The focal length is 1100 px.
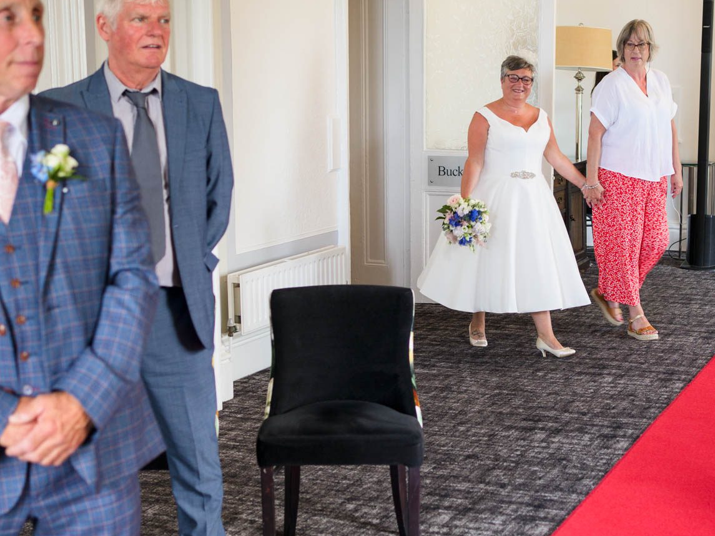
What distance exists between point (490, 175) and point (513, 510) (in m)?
2.38

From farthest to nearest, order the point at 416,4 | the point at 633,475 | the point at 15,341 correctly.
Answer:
the point at 416,4, the point at 633,475, the point at 15,341

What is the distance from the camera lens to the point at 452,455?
4339 millimetres

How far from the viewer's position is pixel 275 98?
19.1 feet

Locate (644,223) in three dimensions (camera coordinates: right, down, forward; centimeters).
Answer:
(166, -26, 624)

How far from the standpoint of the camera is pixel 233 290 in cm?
547

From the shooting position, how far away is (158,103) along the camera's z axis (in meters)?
2.77

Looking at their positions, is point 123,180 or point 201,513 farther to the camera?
point 201,513

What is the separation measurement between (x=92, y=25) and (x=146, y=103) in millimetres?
1881

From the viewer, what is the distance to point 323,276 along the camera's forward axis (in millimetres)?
6227

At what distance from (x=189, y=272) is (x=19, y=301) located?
2.72ft

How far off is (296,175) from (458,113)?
52.5 inches

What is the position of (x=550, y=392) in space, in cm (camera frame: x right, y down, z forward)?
(93, 60, 522)

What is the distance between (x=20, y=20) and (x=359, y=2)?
5.53m

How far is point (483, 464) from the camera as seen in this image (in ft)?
13.9

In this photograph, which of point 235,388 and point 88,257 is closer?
point 88,257

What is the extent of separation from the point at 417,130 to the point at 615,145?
1345 millimetres

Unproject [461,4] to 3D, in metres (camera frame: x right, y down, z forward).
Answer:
(0.65, -1.64, 6.77)

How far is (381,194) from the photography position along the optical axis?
7.43 meters

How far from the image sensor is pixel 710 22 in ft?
27.3

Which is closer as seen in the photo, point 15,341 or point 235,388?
point 15,341

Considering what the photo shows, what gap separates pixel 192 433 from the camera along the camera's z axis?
2.89 meters

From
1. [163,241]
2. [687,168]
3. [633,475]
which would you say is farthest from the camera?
[687,168]
